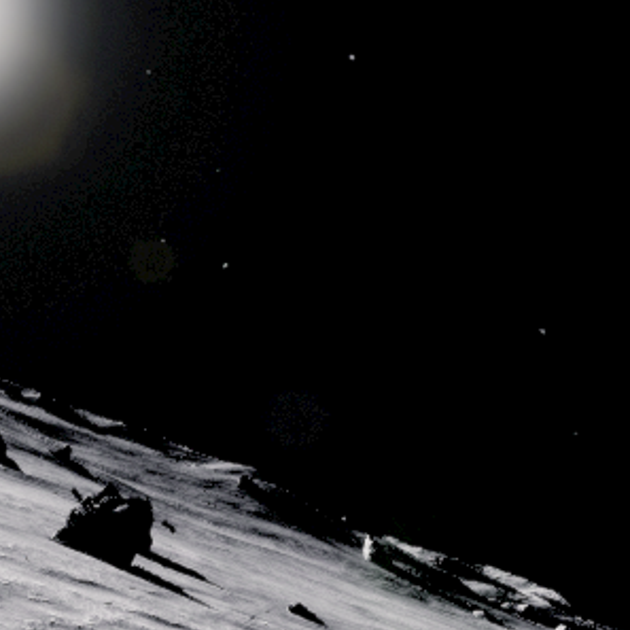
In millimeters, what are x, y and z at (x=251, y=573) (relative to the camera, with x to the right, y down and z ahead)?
(-2294, 8798, 22411)

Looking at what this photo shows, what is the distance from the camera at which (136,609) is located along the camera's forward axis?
5288 millimetres

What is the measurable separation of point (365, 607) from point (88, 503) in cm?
1520

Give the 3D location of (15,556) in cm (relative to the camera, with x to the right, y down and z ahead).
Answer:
(-270, 220, 568)

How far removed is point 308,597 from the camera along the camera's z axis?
71.4 feet

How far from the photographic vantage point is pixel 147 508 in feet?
51.5

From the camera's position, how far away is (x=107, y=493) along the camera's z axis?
15872 millimetres

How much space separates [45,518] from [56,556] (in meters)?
7.56

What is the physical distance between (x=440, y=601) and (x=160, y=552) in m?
58.6

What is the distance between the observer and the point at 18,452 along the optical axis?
42.4 metres

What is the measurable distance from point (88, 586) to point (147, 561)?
7279 millimetres

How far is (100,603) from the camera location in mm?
4880

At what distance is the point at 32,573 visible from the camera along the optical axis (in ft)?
16.6

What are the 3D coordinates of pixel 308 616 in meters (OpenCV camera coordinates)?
(-0.23, 5.97, 13.24)

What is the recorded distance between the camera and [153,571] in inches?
410

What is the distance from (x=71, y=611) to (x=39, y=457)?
46.7 metres

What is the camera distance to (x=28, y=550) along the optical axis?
661cm

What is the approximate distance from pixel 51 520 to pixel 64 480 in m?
22.5
